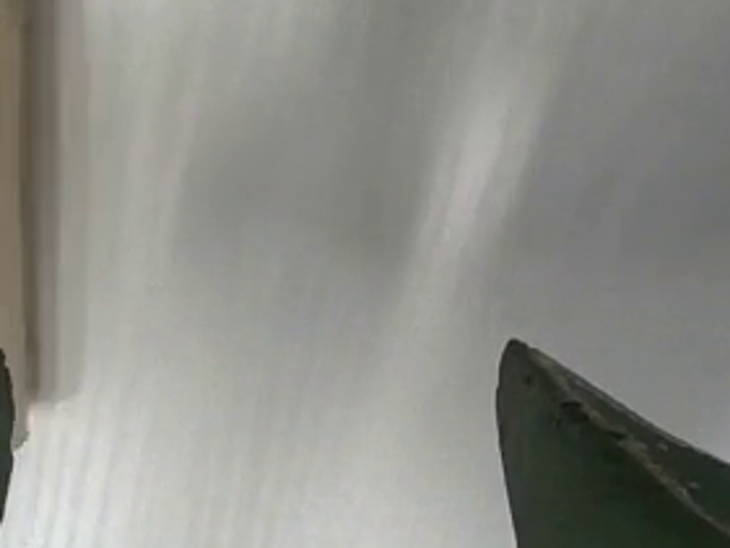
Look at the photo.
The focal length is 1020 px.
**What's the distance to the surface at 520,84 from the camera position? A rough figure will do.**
Roughly 15 cm from the viewpoint.

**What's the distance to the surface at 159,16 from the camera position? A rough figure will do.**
Roughly 17 cm from the viewpoint.

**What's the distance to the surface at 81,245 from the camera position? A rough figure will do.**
Roughly 19 cm from the viewpoint.

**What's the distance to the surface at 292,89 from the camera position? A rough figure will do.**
Roughly 16 cm from the viewpoint.

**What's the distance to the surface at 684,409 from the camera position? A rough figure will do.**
Roughly 16 cm from the viewpoint.

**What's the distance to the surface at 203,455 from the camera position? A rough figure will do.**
Roughly 20 cm from the viewpoint.

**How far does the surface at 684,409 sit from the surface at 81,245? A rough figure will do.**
Estimated: 11 cm.

